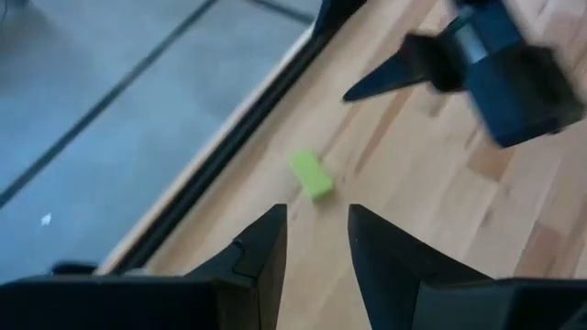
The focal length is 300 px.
distance from camera to point 396,250 (mm)? A rough figure will do. Answer: 71
distance from camera to point 301,86 (mm)? A rough figure will do. Answer: 409
distance from camera to point 36,35 (mm)? A rough figure will do. Answer: 1842
distance from camera to point 447,123 (mm)? A rough figure will do. Answer: 358
distance from camera to point 180,31 (mm)? A rough figure will do. Answer: 1749
distance from camera to point 106,38 (mm)? A rough figure will do. Answer: 1773
What distance separates point 401,207 from the camera (mm)? A rough figure will do. Answer: 322
